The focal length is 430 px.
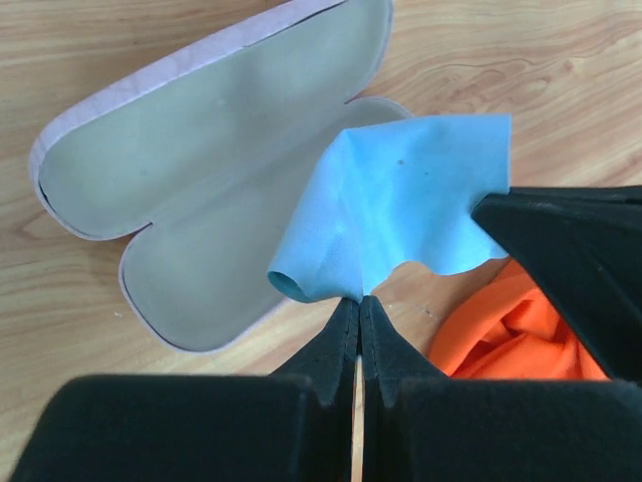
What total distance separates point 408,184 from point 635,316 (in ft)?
0.285

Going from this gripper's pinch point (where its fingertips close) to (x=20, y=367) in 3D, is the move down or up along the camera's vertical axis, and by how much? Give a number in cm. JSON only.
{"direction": "down", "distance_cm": 3.1}

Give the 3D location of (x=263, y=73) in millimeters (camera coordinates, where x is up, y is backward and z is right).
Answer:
(78, -207, -27)

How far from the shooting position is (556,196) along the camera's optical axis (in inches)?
5.56

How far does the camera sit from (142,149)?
18.9 centimetres

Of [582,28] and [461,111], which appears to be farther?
[582,28]

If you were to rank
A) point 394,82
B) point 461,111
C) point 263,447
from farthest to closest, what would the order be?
1. point 461,111
2. point 394,82
3. point 263,447

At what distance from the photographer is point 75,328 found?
0.191 m

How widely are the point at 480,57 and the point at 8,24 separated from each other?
0.806 feet

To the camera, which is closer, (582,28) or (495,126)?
(495,126)

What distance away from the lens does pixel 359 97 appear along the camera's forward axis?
0.774 feet

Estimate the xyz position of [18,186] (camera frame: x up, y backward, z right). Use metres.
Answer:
(0.020, -0.172, -0.112)

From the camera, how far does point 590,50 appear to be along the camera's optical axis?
334mm

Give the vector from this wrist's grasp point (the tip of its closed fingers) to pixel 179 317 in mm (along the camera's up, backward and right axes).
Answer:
(-13, -42, -74)

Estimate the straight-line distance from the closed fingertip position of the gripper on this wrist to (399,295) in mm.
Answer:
139

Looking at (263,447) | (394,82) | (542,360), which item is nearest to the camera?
(263,447)

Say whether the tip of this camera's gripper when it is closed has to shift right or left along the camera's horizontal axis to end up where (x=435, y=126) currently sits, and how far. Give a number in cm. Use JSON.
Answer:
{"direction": "right", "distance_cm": 2.7}

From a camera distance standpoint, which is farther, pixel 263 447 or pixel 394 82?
pixel 394 82

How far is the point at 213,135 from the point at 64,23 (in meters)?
0.065

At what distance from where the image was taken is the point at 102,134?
17.9 centimetres

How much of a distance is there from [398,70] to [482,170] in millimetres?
119

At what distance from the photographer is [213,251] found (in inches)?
8.34

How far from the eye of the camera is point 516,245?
0.150 meters

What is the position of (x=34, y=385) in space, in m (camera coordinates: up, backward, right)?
(-0.059, -0.188, -0.117)

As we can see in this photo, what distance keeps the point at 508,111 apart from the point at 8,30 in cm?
27.9

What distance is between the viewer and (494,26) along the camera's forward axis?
0.275 meters
